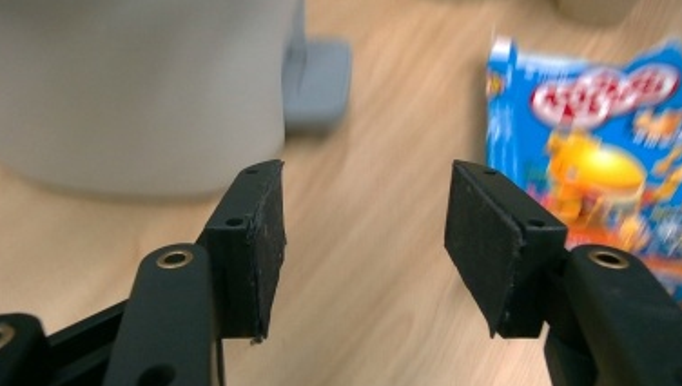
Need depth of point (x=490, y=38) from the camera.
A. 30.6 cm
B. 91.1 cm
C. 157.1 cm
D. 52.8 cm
A
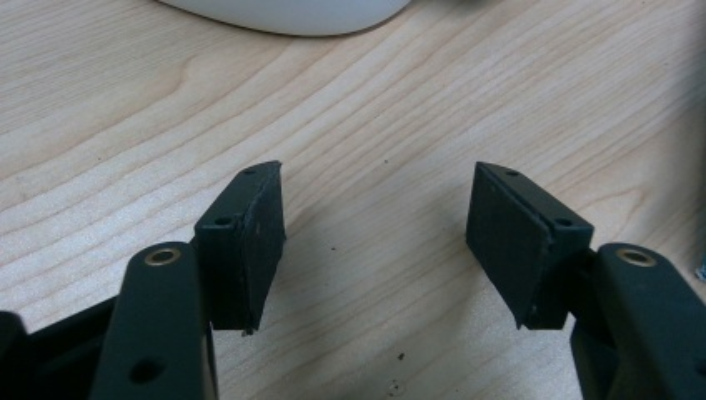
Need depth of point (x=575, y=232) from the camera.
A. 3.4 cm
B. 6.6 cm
B
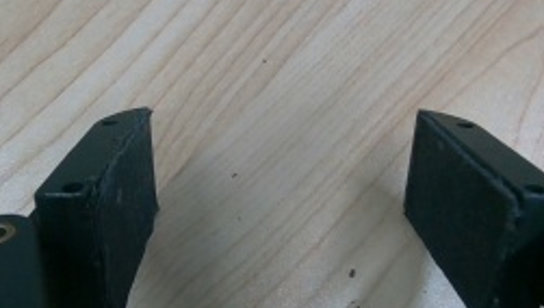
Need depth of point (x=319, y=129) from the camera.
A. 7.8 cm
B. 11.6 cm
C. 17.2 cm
B
